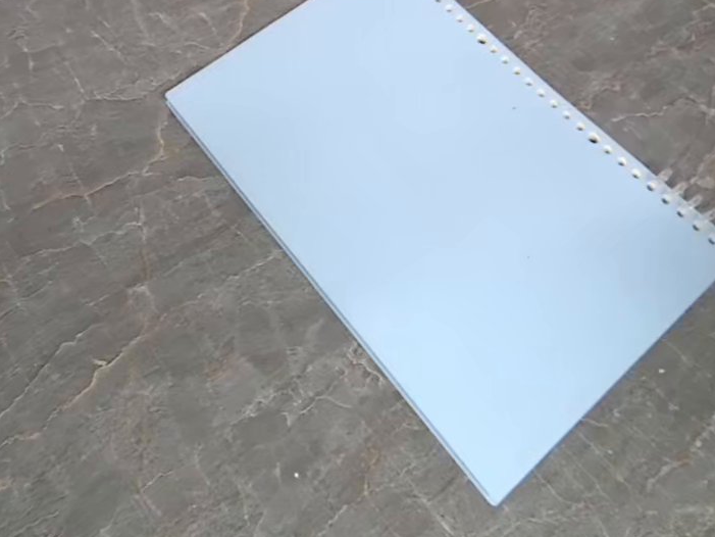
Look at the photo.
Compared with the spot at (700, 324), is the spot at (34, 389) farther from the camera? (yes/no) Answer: No
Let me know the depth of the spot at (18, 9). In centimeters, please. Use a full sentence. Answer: Along the camera's viewing axis, the spot at (18, 9) is 39.7 cm out.
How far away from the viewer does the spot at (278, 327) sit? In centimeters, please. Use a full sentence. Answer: The z-distance from the camera to the spot at (278, 327) is 34.9 cm.
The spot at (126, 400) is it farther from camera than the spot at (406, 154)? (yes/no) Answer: No
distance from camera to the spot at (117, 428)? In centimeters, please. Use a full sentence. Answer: Looking through the camera, the spot at (117, 428) is about 32.0 cm away.
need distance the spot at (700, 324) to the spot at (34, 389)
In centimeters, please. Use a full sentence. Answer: From the spot at (700, 324) to the spot at (34, 389) it is 33.2 cm.
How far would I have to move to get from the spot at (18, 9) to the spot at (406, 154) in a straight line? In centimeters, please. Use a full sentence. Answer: Measured point to point, the spot at (18, 9) and the spot at (406, 154) are 26.0 cm apart.
